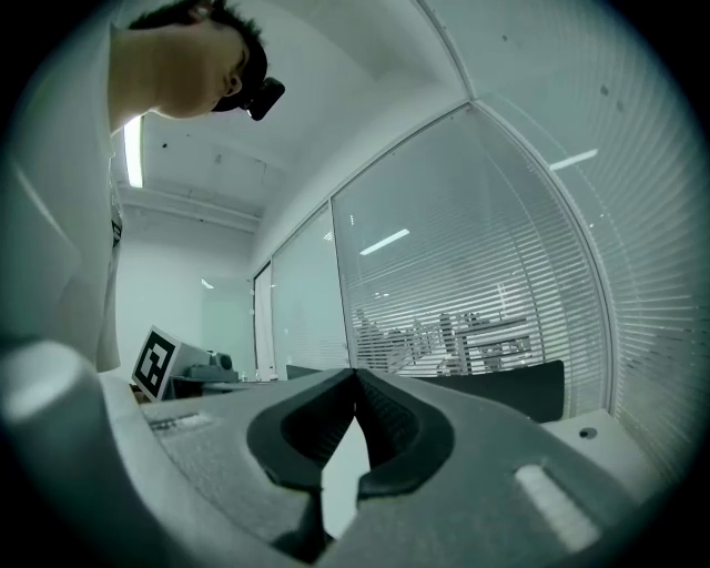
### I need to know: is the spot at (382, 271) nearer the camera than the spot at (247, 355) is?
yes

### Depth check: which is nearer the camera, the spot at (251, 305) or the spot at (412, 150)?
the spot at (412, 150)

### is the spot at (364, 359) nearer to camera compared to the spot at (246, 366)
yes

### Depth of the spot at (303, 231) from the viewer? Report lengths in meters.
approx. 1.52 metres

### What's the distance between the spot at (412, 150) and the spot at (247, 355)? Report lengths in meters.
approx. 3.05 metres

